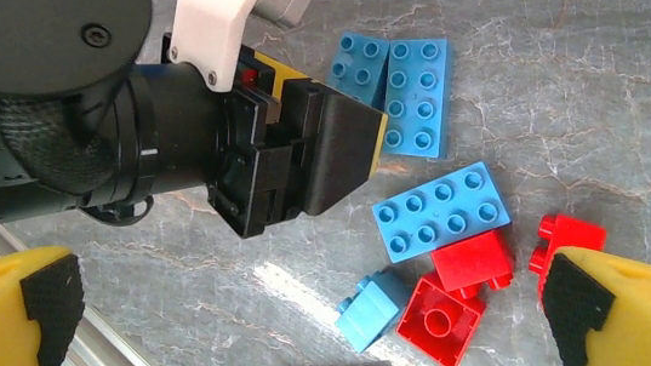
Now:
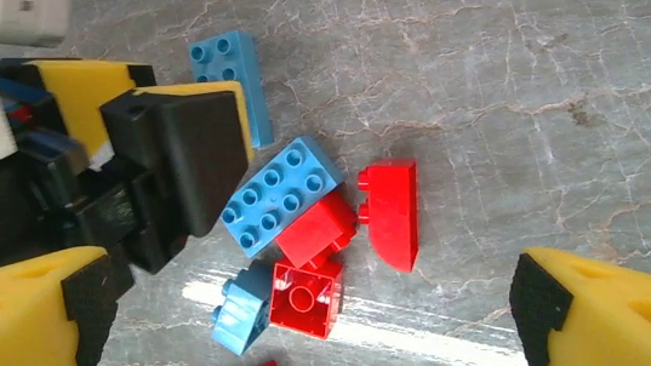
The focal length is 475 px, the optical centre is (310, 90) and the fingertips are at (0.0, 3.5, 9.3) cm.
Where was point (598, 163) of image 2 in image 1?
out of view
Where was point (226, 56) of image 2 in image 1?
[429, 61]
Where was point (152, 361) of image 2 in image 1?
[258, 324]
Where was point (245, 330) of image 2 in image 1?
[373, 329]
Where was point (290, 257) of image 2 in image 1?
[442, 277]
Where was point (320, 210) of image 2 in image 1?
[488, 241]
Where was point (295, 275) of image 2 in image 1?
[437, 297]
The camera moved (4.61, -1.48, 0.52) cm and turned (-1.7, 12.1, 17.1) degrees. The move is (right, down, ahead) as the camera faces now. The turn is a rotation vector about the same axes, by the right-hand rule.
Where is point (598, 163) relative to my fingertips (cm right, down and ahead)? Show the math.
Match in image 1: out of view, so can't triangulate
Depth ~ 21.8 cm
Right of the camera = (x - centre x) * depth / focal length = (598 - 310) * 21.8 / 475 = 13.2 cm
Down from the camera = (y - centre y) * depth / focal length = (163 - 90) * 21.8 / 475 = 3.4 cm
From the fingertips = (right, down, depth) - fingertips = (13.2, 3.4, 21.8) - (0.0, 3.5, 9.3) = (13.2, -0.1, 12.5) cm
If I closed now, would that point be between the fingertips? no
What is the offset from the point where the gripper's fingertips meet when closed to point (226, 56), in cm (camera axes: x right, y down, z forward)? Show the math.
Match in image 1: (429, 61)
Lens distortion: small
Without the rotation = (429, 61) rotated by (1.7, -12.1, -17.1) degrees = (313, 30)
Shift in x = 313 - 226 = 87 px
Pixels from centre = 313 - 310 = 3 px
Depth = (focal length * move right - pixels from centre * move ahead) / shift = (475 * 4.61 - 3 * 0.52) / 87 = (2189.75 - 1.56) / 87 = 2188.19 / 87 = 25.2 cm
Right of the camera = (x - centre x) * depth / focal length = (226 - 310) * 25.2 / 475 = -4.5 cm
Down from the camera = (y - centre y) * depth / focal length = (56 - 90) * 25.2 / 475 = -1.8 cm
From the fingertips = (right, down, depth) - fingertips = (-4.5, -1.8, 25.2) - (0.0, 3.5, 9.3) = (-4.5, -5.3, 15.9) cm
If I closed now, would that point be between the fingertips? no
